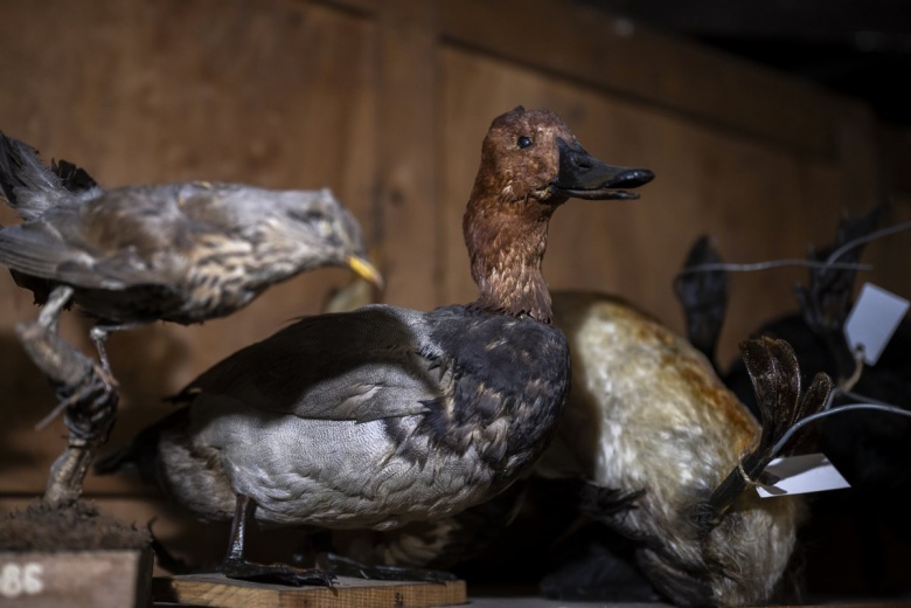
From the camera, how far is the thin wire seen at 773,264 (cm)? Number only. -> 99.1
